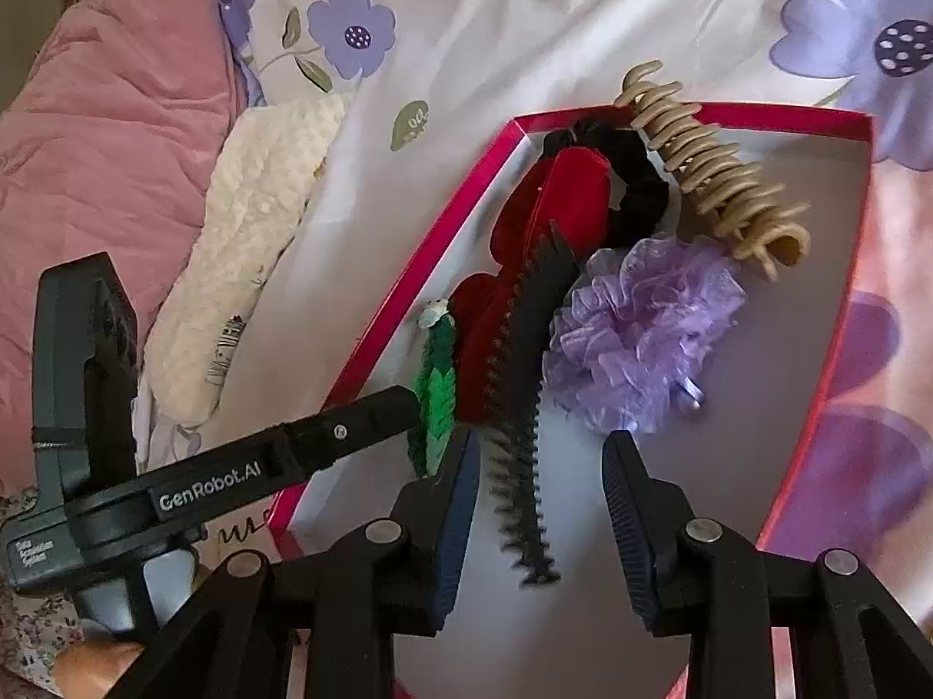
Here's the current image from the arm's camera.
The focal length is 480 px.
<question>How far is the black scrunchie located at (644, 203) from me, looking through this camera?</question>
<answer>~20.3 centimeters.</answer>
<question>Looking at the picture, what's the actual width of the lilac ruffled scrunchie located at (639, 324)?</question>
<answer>~7.4 centimeters.</answer>
